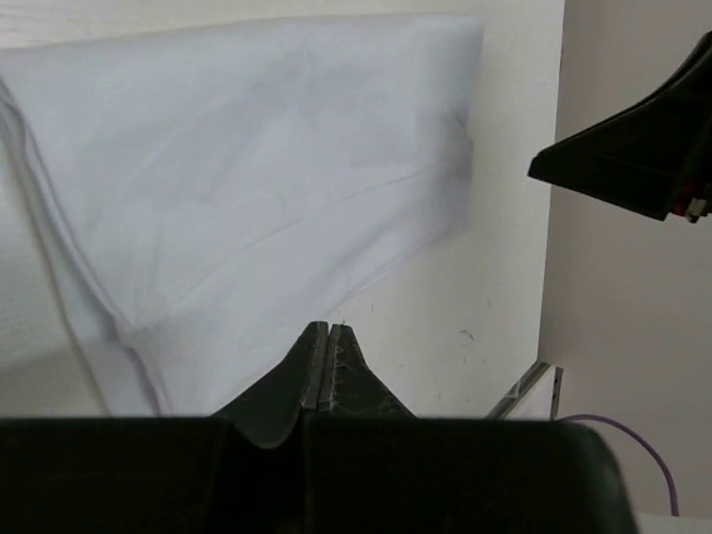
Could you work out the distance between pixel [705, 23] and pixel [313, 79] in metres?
Around 0.53 metres, point to point.
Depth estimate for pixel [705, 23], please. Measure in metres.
It's 0.57 metres away.
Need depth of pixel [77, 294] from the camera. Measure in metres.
0.21 metres, roughly.
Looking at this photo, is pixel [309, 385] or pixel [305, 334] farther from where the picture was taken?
Pixel [305, 334] is the more distant one.
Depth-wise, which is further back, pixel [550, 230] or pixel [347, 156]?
Pixel [550, 230] is the farther one.
